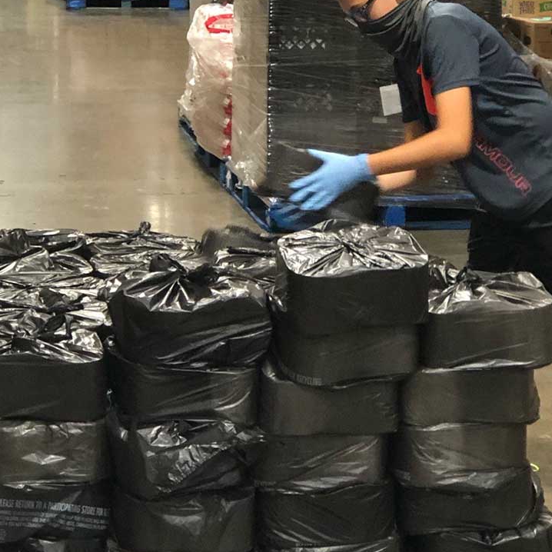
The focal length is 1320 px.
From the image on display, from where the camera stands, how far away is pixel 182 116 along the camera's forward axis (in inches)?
389

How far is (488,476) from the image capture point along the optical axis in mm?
2937

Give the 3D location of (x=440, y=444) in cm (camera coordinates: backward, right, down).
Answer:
(-291, 36, 37)

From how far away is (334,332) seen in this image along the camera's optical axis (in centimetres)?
280

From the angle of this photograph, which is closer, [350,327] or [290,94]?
[350,327]

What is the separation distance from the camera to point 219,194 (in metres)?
8.15

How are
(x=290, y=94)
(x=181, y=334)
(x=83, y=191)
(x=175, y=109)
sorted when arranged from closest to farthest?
(x=181, y=334) < (x=290, y=94) < (x=83, y=191) < (x=175, y=109)

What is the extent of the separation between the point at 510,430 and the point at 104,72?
10.2m

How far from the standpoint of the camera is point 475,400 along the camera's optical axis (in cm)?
291

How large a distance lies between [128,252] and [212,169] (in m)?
5.17

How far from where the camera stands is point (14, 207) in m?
7.84

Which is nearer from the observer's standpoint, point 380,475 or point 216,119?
point 380,475

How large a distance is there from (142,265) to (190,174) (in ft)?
17.6

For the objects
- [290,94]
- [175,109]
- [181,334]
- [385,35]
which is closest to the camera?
[181,334]

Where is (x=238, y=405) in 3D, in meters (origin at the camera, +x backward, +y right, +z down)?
(-2.85, -0.08, 0.28)

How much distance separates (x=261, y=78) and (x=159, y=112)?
388 centimetres

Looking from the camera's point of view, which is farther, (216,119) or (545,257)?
(216,119)

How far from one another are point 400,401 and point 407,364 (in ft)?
0.37

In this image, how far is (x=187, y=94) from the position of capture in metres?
9.19

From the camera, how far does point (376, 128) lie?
6940 millimetres

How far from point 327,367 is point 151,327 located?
383 millimetres

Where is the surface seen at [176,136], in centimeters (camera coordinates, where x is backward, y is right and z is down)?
(-986, -74, -103)

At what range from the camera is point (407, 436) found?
2.93 meters
